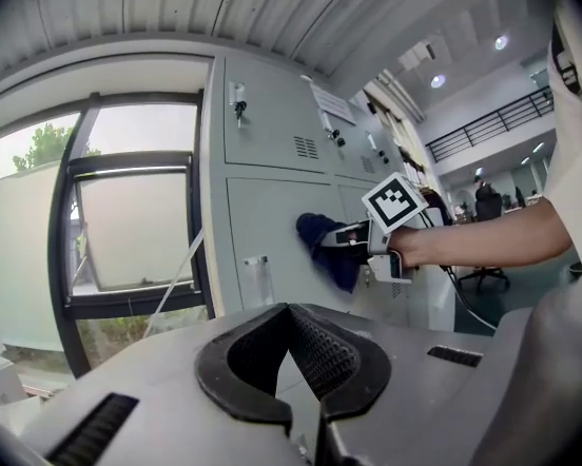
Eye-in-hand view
How far is the cloth at (338, 266) located from pixel (235, 94) in inches? Answer 'none' if you can't see it.
About 18.4 inches

Between pixel (193, 271) and pixel (217, 166), how far is it in inches?
About 28.1 inches

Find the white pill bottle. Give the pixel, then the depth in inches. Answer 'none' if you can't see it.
none

